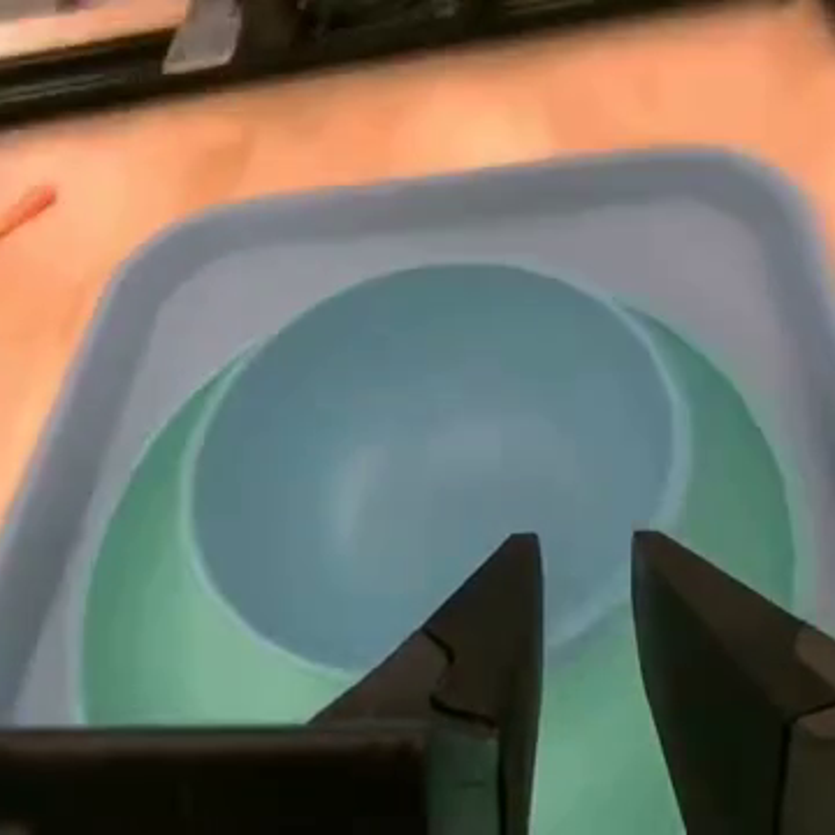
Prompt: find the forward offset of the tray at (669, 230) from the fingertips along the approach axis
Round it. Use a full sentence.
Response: In the gripper's forward direction, the gap from the tips to the tray at (669, 230) measures 30 cm.

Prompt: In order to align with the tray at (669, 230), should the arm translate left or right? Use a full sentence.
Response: To grasp the tray at (669, 230), the jaws have to slide right.

